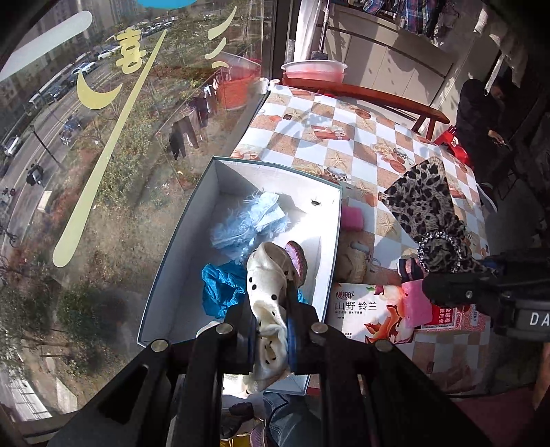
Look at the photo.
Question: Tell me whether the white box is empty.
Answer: No, there are blue items inside it.

Question: Is the blue cloth at (x=222, y=288) farther from the camera than the point at (x=270, y=292)? Reply YES or NO.
Answer: YES

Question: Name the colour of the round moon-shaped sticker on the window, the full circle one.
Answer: It's a crescent, not a full circle; it's yellow.

Question: What distance separates the spot at pixel (x=152, y=288) from the camera? Roughly is fine.
Answer: 217mm

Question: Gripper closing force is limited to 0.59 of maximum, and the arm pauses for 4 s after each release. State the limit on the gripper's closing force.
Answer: 0.59 of maximum

Question: what depth is the point at (x=298, y=257) at
Roughly is fine.
Answer: 295mm

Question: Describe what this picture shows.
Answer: A gripper holds a cream and brown patterned cloth over an open white box with blue items inside, next to a checkered surface and a window overlooking a street.

